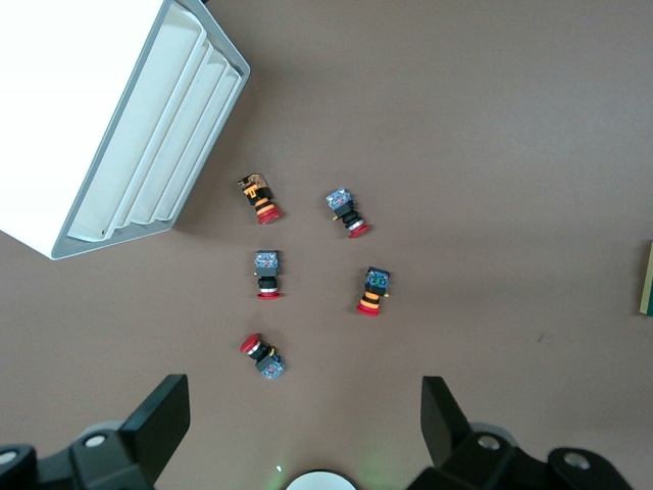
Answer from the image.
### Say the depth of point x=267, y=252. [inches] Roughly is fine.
I'd say 25 in.

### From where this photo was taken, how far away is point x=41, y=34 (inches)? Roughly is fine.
Its depth is about 13 in.

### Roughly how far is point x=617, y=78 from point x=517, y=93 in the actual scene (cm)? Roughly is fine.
It's about 15 cm.

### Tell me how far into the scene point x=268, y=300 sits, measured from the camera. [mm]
Around 670 mm.

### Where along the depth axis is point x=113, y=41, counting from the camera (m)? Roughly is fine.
The camera is 0.33 m from point x=113, y=41.

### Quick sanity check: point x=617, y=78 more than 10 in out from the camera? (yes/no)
yes

